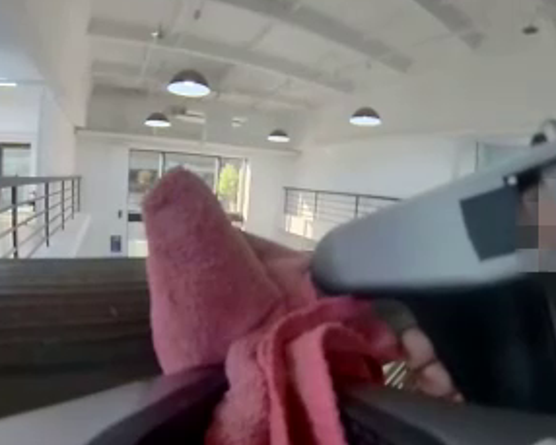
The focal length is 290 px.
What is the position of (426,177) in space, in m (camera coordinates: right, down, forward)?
(2.745, -0.815, 5.096)

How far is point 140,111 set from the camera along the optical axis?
618.4 centimetres

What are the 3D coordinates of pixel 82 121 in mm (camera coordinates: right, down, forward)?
(-4120, -2173, 5220)

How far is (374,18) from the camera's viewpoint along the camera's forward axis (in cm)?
372.5

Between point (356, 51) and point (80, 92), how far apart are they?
4809mm

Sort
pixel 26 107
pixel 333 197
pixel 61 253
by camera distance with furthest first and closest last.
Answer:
pixel 333 197, pixel 26 107, pixel 61 253

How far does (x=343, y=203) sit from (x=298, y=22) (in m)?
4.08

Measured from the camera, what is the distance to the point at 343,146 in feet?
22.13

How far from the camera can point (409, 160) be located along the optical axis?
17.565 ft

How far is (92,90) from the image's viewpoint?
217.00 inches

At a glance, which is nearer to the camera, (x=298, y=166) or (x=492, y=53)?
(x=492, y=53)

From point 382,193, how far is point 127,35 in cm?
550.5

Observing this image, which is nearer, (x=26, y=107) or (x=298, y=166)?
(x=26, y=107)

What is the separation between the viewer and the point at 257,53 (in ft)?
15.85

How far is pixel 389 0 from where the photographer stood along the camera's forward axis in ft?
10.65

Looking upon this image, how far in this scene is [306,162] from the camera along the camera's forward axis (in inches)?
307.43

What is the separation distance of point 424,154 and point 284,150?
12.597 ft

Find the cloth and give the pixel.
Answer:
(249, 397)
